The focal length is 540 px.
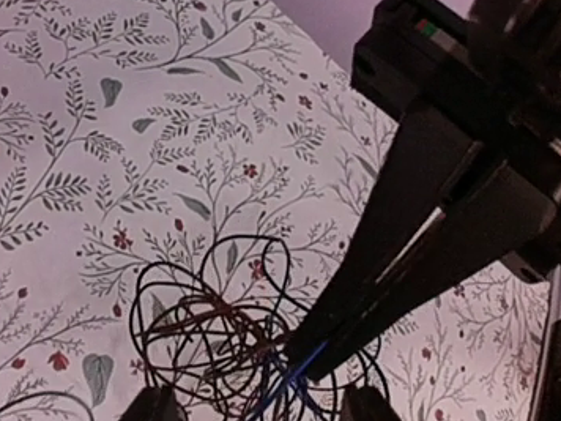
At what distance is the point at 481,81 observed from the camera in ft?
0.444

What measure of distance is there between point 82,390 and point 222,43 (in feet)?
1.182

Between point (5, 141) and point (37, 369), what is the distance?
6.24 inches

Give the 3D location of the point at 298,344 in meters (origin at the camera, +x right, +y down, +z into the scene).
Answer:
(0.005, 0.038, 0.150)

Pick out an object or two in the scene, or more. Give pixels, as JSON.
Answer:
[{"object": "cables", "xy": [208, 341]}, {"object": "blue cord", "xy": [293, 385]}]

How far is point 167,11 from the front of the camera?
19.46 inches

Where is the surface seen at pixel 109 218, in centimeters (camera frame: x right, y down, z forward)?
(-11.7, 0.7, 35.7)

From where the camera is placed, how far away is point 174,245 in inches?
14.85

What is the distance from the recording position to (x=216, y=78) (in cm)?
48.6

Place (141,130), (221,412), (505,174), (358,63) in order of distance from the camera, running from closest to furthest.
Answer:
1. (505,174)
2. (358,63)
3. (221,412)
4. (141,130)

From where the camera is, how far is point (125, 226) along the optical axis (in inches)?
14.26

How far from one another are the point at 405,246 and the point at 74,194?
26.7 cm

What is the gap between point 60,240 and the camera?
1.081ft

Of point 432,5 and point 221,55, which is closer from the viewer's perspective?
point 432,5

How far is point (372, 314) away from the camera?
0.466 ft

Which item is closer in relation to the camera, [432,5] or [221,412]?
[432,5]

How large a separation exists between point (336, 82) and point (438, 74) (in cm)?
46.7

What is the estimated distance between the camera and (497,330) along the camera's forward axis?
1.742 feet
